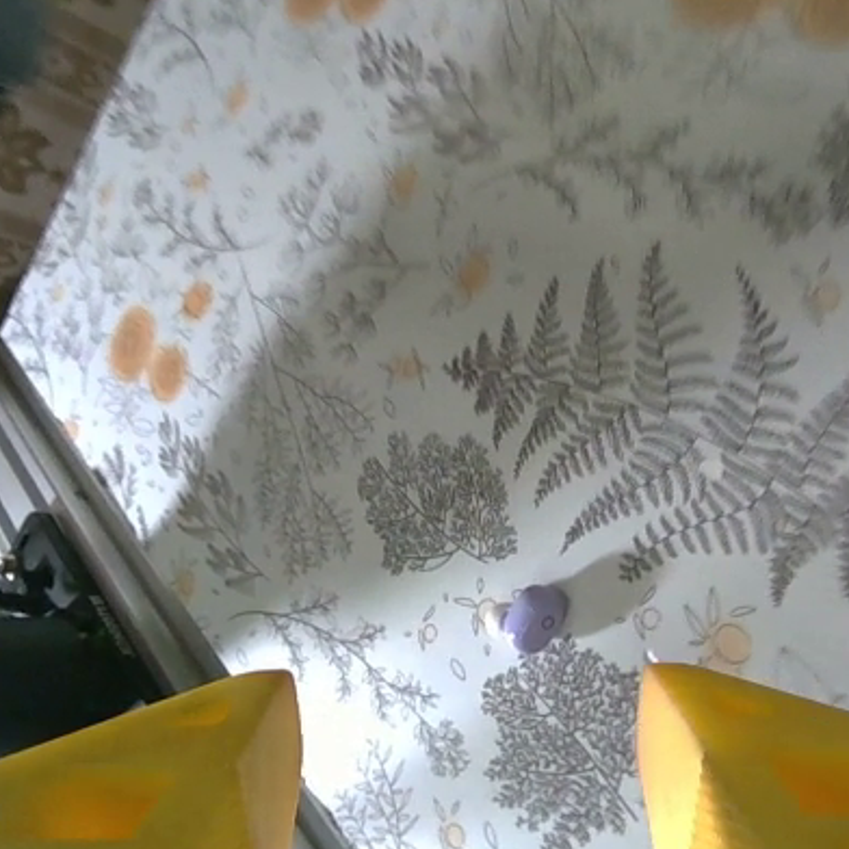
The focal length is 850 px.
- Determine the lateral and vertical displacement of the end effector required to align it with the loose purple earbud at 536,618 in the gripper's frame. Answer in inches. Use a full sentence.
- Move the gripper 0.9 inches to the right and 3.9 inches down.
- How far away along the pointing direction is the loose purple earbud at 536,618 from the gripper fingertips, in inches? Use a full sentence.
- Measured along the approach axis, the fingertips are short of the loose purple earbud at 536,618 by 5.2 inches.
